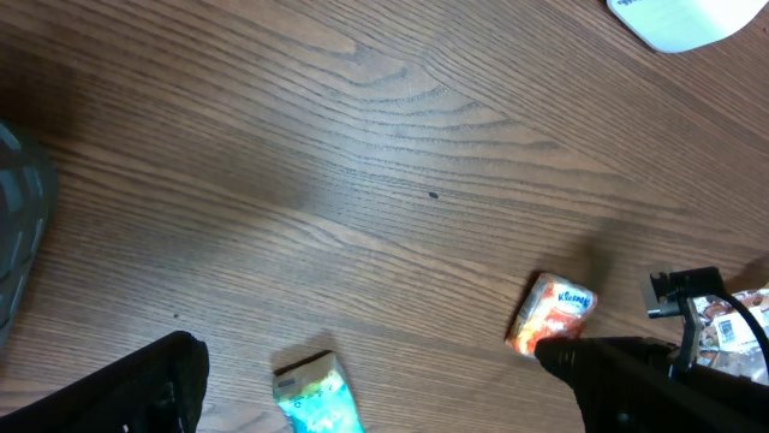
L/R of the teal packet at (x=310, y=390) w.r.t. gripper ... Left.
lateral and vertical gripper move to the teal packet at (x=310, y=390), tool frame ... 54 millimeters to the left, 162 millimeters down.
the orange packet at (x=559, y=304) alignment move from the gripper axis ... 146 millimeters to the right, 137 millimeters down.
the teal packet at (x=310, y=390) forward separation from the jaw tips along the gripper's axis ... 125 millimeters.
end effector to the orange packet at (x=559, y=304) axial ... 191 millimeters.
